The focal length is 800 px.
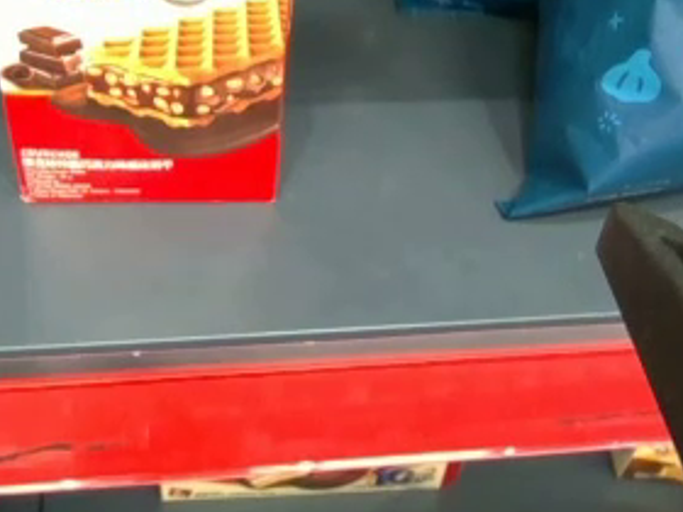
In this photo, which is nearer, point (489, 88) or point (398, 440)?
point (398, 440)

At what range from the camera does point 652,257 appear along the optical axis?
4.54 inches

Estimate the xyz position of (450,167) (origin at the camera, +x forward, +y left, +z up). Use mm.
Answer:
(338, -44, 37)

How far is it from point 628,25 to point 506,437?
153 millimetres

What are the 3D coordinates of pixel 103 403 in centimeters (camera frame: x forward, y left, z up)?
(25.0, 7.7, -4.8)

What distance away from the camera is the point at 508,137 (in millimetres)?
359

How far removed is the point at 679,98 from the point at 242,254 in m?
0.162

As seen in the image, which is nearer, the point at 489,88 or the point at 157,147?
the point at 157,147

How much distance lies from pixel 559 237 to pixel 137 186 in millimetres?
160

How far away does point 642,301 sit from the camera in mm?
118

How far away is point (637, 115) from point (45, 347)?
21.9 cm

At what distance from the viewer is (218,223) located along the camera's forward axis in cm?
29.8

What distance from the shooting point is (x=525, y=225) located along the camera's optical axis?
1.033ft

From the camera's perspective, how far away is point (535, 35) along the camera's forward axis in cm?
42.8

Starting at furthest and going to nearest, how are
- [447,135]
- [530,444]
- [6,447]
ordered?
[447,135], [530,444], [6,447]

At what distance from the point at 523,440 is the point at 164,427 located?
0.126 meters

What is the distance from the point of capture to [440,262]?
295 mm

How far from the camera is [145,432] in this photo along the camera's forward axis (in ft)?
0.847

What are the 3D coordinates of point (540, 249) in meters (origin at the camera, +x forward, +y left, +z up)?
(0.306, -0.073, 0.002)

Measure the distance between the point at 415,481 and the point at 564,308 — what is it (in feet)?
1.485

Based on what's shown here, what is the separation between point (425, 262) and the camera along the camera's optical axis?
0.966 ft

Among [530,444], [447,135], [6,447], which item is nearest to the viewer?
[6,447]
